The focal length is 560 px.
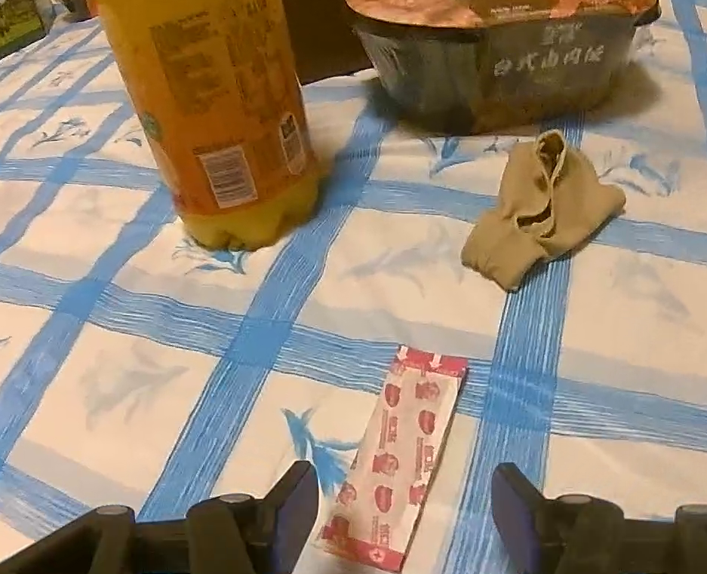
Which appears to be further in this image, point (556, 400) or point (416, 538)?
point (556, 400)

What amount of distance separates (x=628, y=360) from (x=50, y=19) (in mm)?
905

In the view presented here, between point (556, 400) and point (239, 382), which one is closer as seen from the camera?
point (556, 400)

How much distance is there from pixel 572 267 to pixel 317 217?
0.137m

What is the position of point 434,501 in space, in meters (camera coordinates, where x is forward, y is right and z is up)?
(0.191, 0.028, -0.077)

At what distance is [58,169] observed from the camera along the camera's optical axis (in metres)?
0.396

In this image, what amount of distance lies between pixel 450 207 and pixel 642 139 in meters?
0.147

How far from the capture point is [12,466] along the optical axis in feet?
0.730

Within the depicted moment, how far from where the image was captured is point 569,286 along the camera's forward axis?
0.818 ft

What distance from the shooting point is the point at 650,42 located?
1.362 feet

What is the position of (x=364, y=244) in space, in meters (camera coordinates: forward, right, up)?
(0.286, 0.006, 0.022)

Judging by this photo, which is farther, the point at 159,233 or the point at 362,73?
the point at 362,73

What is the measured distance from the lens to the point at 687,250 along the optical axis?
25.5 cm

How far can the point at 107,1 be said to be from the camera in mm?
207

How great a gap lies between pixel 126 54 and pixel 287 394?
0.552 ft

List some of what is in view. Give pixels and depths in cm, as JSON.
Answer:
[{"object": "flat red-and-white sachet", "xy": [405, 456], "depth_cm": 20.0}, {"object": "crumpled beige sock", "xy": [541, 215], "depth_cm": 26.2}, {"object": "tall orange juice bottle", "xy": [209, 49], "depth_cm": 22.3}, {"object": "blue-checked tablecloth", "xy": [43, 388], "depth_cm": 25.1}, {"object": "sealed dark noodle bowl", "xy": [496, 49], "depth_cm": 28.1}]

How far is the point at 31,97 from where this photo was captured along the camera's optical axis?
526 millimetres

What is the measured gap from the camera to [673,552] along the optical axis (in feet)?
0.247
